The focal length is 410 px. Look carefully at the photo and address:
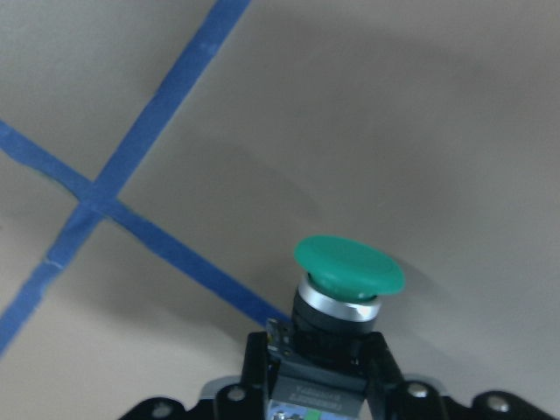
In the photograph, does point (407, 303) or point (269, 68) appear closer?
point (269, 68)

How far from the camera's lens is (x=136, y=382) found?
183mm

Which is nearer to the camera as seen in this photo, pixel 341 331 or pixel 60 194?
pixel 341 331

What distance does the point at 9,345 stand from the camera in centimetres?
17.6

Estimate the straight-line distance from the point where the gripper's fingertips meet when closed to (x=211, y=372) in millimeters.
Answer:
54

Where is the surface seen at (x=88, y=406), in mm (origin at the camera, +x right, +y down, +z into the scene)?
(-88, 89, 184)

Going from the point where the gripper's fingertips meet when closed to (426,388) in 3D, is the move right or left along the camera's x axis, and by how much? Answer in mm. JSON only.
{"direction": "right", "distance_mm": 27}

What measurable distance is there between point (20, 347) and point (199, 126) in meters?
0.125

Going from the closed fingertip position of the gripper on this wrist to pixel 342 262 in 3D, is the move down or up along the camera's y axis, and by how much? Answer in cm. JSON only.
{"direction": "up", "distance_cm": 3.9}

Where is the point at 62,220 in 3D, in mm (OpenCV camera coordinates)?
(-91, 4, 167)

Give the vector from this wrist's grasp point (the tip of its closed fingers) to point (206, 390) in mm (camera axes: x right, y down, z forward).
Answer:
(-44, 18, 11)

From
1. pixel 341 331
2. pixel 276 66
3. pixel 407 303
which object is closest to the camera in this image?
pixel 341 331

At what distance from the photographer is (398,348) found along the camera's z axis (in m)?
0.190

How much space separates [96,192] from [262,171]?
68mm

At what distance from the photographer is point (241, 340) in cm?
18.3

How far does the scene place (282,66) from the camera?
161 mm

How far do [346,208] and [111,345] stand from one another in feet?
0.390

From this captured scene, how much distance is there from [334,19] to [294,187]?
6.8 cm

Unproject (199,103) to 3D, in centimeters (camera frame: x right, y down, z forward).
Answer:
(-3.3, -4.3, 16.3)

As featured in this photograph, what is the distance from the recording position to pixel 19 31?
153 millimetres

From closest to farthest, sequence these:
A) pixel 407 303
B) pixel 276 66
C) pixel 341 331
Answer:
1. pixel 341 331
2. pixel 276 66
3. pixel 407 303

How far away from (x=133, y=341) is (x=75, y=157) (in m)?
0.083

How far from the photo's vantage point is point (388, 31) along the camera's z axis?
16.2 centimetres

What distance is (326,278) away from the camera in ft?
0.471

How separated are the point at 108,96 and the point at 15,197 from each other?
5.6 centimetres

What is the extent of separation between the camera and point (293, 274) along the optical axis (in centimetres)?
17.9
